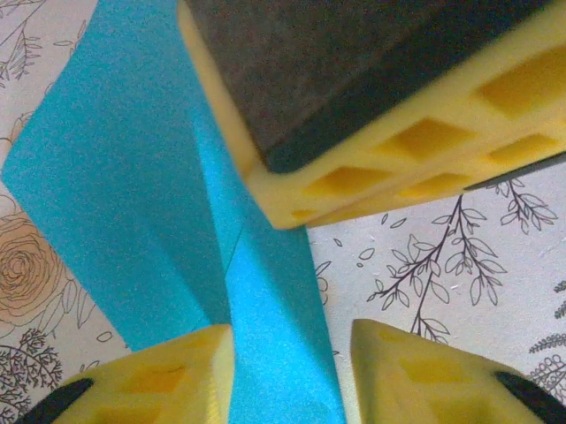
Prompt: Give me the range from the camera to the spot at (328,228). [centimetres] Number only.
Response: 11.3

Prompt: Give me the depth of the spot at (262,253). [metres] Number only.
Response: 0.113

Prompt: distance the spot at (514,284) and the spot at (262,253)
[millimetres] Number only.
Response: 76

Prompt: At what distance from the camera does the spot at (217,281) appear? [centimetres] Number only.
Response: 11.2

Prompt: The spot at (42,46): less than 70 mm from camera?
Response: no

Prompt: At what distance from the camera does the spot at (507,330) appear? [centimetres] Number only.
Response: 9.7

